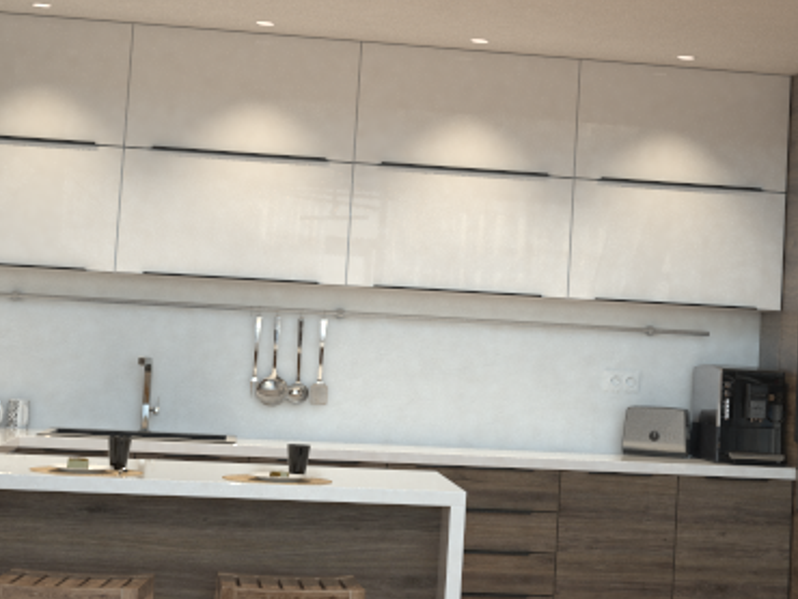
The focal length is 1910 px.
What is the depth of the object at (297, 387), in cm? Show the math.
Edges: (277, 315), (277, 404)
Actual size ≈ 35.2 cm
Apparent size = 404 - 315 = 89 px
Distance = focal length * actual size / apparent size = 1910 * 35.2 / 89 = 755.4 cm
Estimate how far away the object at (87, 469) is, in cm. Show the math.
Edges: (29, 468), (144, 471)
Actual size ≈ 31.5 cm
Apparent size = sqrt((144 - 29)^2 + (471 - 468)^2) = 115 px
Distance = focal length * actual size / apparent size = 1910 * 31.5 / 115 = 523.2 cm
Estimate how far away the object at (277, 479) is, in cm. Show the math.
Edges: (224, 476), (330, 479)
Actual size ≈ 29.7 cm
Apparent size = sqrt((330 - 224)^2 + (479 - 476)^2) = 106 px
Distance = focal length * actual size / apparent size = 1910 * 29.7 / 106 = 535.2 cm
